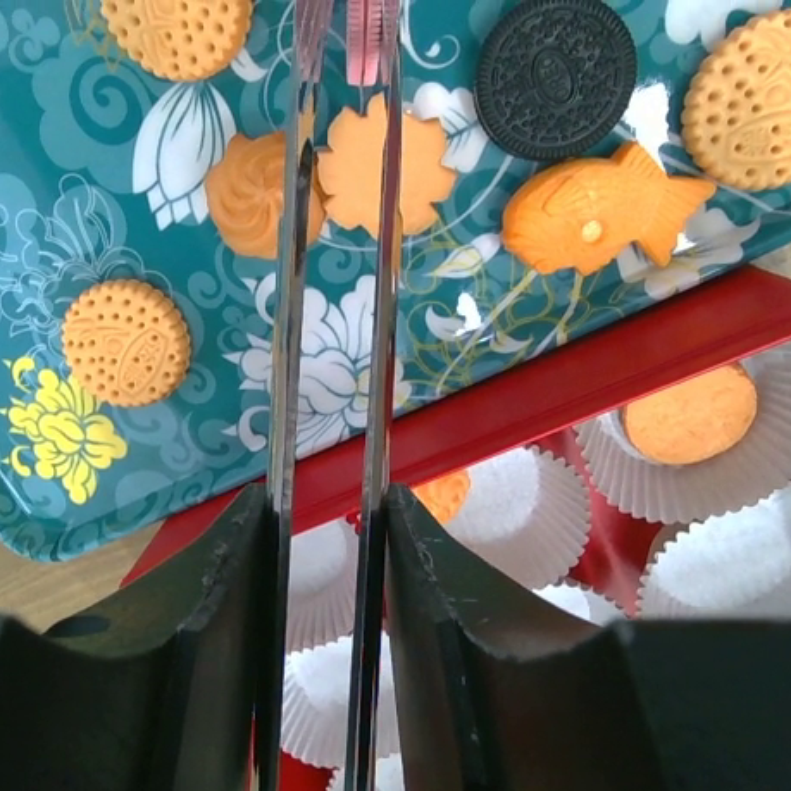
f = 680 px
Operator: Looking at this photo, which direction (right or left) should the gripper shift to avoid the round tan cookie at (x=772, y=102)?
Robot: left
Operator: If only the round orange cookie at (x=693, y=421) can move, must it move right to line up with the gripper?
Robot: no
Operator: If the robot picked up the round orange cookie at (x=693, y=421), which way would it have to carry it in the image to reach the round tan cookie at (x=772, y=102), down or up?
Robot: up
